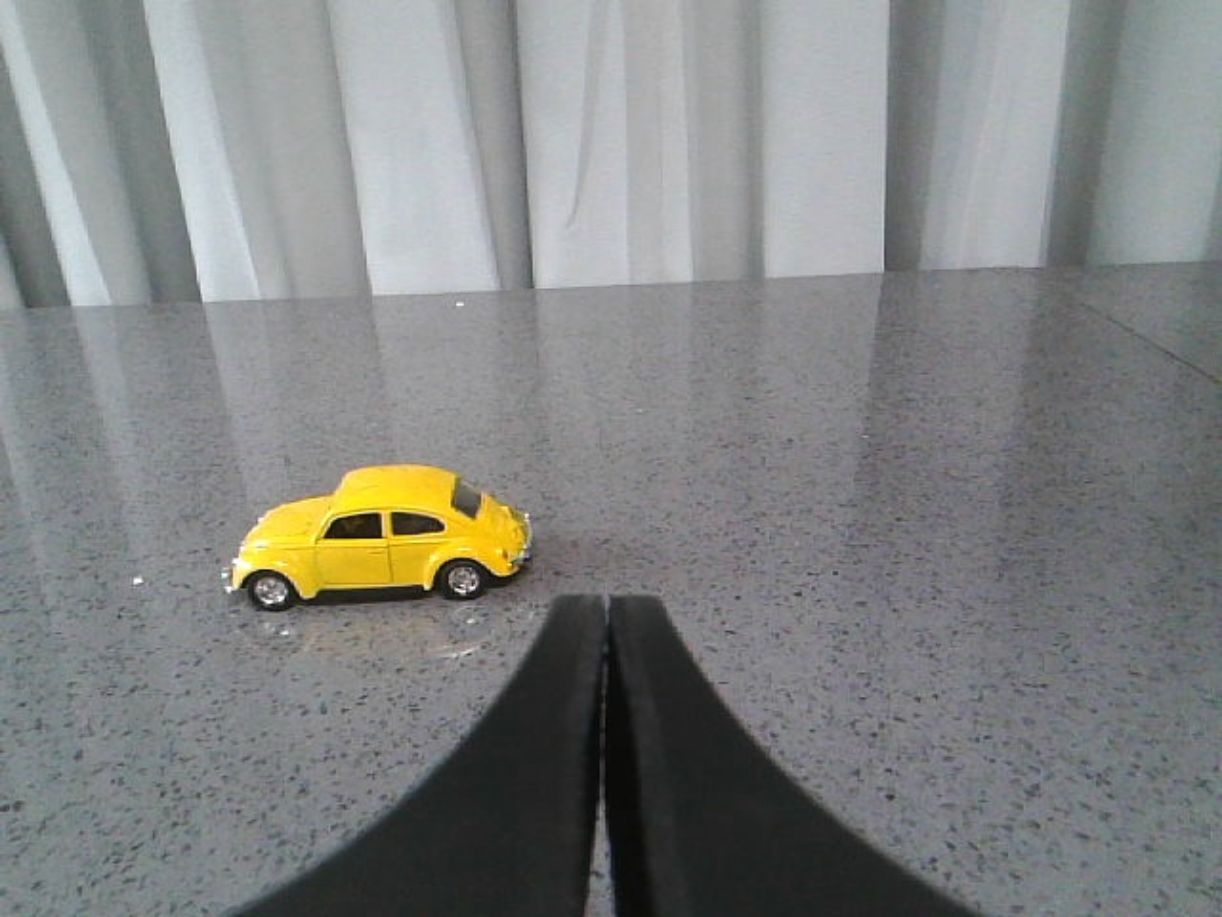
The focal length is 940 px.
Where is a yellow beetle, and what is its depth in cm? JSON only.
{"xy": [396, 524], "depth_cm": 33.8}
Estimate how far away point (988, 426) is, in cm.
46.6
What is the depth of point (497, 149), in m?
0.71
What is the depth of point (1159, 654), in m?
0.30
